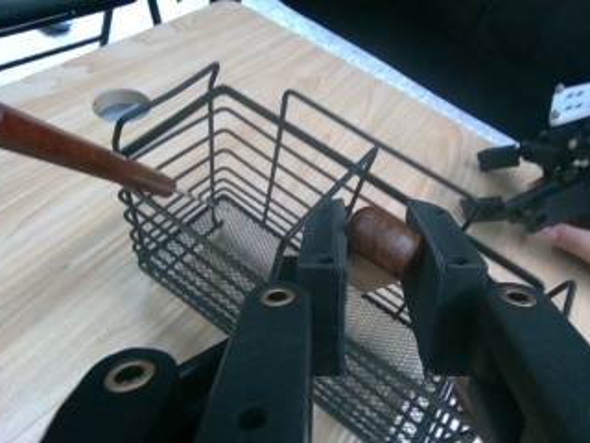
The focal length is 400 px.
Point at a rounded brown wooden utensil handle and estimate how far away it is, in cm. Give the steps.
Position in the image: (382, 239)
Endpoints: (351, 218), (417, 262)
Span in the image = √((417 − 351)² + (262 − 218)²) = 79 px
Actual span ≈ 1.9 cm
Depth = focal length × actual span / span in the image = 400 × 1.9 / 79 = 9.6 cm
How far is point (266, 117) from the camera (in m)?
0.218
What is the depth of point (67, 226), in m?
0.292
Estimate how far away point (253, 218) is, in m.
0.324
